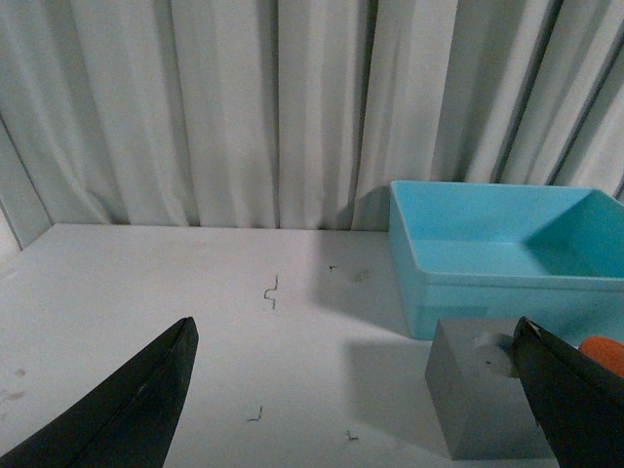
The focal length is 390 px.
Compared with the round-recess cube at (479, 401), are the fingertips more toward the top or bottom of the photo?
top
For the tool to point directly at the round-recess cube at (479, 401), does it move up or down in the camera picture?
down
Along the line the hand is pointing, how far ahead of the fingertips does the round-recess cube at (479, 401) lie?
approx. 11.0 cm
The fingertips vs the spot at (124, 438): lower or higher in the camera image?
higher
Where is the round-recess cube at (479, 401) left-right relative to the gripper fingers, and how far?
right 11.5 cm
